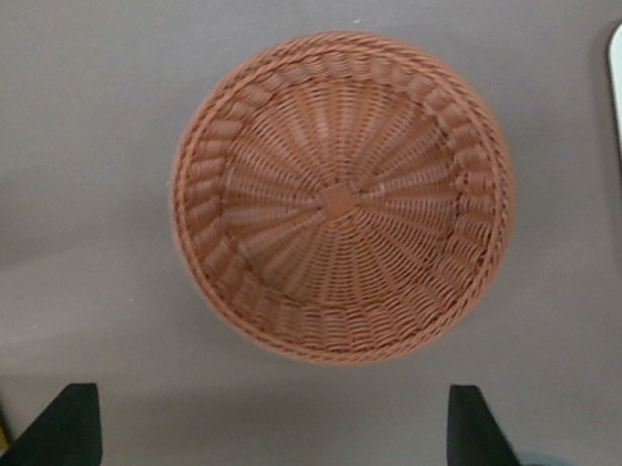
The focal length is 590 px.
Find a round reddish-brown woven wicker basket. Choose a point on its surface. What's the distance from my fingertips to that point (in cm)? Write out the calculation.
Where the fingertips would meet: at (278, 393), depth ≈ 16.3 cm
Round reddish-brown woven wicker basket: at (343, 188), depth ≈ 54.7 cm
Forward = object depth - fingertip depth = 54.7 - 16.3 = 38.4 cm
Right of the fingertips ≈ 3.1 cm
Down from the fingertips ≈ -6.8 cm
Distance = sqrt(forward^2 + right^2 + down^2) = sqrt(38.4^2 + 3.1^2 + (-6.8)^2) = 39.1 cm
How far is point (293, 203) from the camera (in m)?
0.551
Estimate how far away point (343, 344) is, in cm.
54.7
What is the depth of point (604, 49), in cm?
52.7
